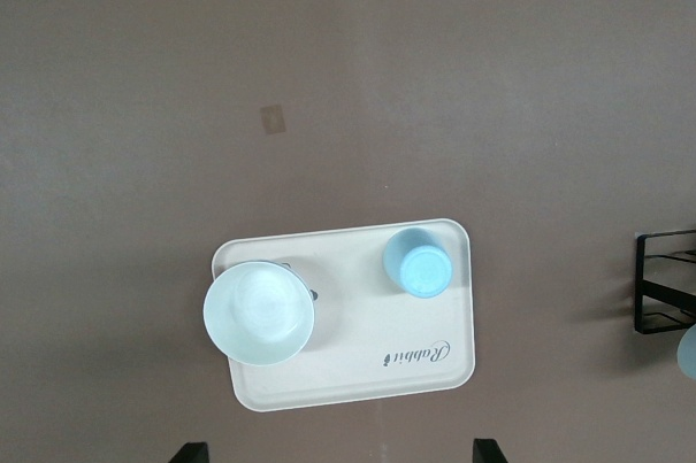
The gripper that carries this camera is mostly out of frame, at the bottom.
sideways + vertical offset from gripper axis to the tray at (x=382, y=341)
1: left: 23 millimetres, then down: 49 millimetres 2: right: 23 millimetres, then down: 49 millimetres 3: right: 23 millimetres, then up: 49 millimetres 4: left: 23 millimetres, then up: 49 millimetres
2
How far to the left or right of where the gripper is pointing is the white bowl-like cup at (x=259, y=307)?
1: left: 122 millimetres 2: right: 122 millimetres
1
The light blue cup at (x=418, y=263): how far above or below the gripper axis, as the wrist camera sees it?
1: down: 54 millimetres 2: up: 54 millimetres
2
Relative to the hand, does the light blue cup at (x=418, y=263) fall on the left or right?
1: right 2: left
1
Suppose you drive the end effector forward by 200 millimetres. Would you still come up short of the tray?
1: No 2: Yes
2
